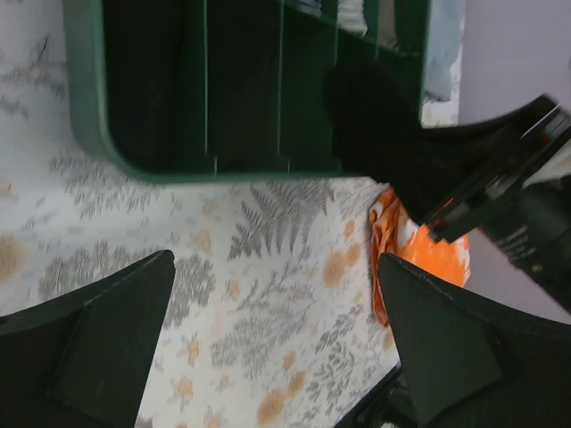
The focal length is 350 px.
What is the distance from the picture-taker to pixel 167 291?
0.468ft

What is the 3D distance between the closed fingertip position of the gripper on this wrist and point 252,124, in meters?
0.114

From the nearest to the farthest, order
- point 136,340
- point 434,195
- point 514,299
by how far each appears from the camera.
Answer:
point 136,340 < point 434,195 < point 514,299

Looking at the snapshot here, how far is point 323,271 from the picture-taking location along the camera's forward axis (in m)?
0.415

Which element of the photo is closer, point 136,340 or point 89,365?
point 89,365

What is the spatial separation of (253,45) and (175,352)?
242 mm

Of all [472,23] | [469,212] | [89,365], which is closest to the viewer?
[89,365]

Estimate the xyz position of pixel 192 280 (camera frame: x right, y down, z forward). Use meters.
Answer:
(-0.072, 0.053, 0.291)

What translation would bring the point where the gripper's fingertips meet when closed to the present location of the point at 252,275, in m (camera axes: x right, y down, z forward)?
(-0.024, 0.038, 0.188)

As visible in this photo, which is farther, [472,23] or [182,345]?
[472,23]

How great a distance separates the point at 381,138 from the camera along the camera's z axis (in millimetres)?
255

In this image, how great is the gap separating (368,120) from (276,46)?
8.2cm

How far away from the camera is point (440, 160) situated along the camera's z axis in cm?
22.3

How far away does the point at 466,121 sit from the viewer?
65.9 centimetres

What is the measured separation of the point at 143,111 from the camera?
19.0cm

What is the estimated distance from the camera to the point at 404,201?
27.0cm

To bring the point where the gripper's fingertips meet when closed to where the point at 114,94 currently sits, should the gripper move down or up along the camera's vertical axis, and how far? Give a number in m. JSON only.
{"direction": "up", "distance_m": 0.081}

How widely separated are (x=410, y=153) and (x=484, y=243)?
0.549 m

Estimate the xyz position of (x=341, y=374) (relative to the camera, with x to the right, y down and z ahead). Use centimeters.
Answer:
(8.6, 21.7, 47.8)

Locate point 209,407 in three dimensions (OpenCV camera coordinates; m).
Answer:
(-0.065, 0.177, 0.324)

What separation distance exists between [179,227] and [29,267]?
10.1 cm

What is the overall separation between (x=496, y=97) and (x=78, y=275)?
69.5cm

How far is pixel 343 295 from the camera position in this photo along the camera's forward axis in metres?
0.453

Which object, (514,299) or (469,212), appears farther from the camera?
(514,299)

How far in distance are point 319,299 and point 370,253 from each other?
0.366 feet

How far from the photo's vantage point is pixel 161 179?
0.167 m

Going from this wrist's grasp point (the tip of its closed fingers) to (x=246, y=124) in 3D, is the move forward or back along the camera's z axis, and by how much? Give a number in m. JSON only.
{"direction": "forward", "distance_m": 0.078}
